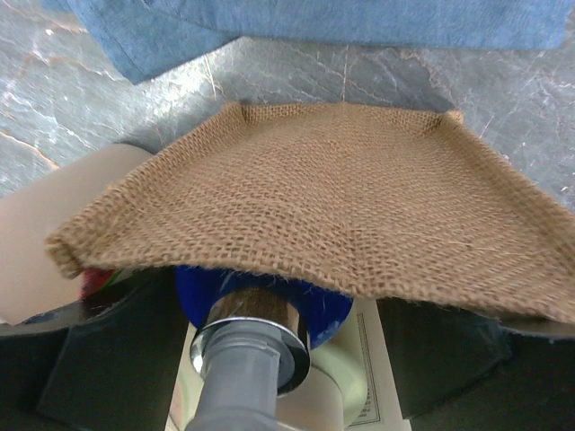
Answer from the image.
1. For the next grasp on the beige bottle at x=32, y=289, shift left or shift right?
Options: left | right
left
